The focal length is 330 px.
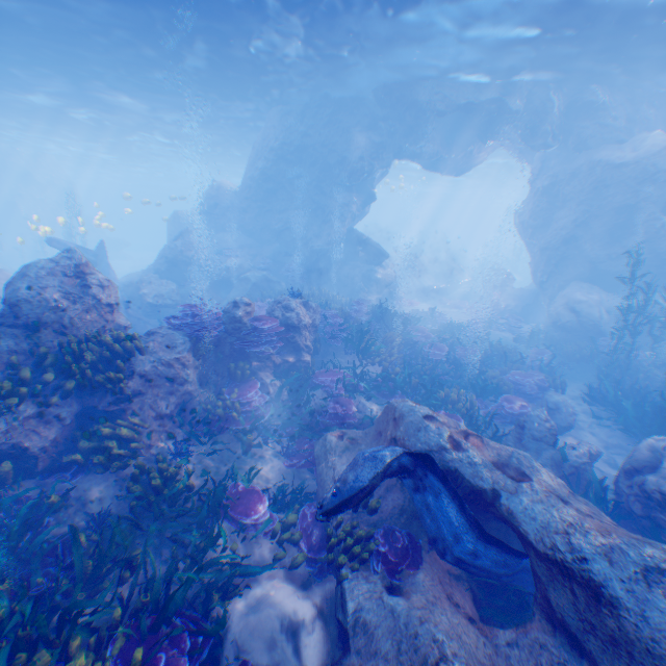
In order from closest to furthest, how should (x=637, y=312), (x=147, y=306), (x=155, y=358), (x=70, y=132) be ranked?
(x=155, y=358) → (x=637, y=312) → (x=147, y=306) → (x=70, y=132)

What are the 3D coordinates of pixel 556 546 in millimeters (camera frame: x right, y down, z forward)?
(2927, 2805, 4367)

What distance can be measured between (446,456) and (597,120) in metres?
20.3

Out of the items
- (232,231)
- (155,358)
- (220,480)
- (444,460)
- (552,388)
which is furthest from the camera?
(232,231)

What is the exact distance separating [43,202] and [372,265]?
41.9 m

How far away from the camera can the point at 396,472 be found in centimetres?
535

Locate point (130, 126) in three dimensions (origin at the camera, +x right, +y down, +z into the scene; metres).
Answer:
(-16.45, -16.79, 27.06)

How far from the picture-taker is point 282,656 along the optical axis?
4.58 meters

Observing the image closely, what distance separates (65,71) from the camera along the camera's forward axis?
56.7 feet

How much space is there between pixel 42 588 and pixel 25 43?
21.3 m

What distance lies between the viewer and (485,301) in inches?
958

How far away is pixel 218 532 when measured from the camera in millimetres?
5750

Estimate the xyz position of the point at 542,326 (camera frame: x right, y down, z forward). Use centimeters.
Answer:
(1211, -39, 1923)

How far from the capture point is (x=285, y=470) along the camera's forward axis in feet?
27.1

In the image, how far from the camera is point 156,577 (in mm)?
5148

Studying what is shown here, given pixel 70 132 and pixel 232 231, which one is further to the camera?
pixel 70 132

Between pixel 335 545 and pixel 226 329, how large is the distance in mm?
6008

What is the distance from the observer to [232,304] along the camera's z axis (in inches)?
370

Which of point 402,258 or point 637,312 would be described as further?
point 402,258

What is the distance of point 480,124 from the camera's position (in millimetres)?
17875

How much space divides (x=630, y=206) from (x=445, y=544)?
19027 mm

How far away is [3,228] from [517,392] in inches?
2236

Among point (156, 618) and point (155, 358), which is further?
point (155, 358)
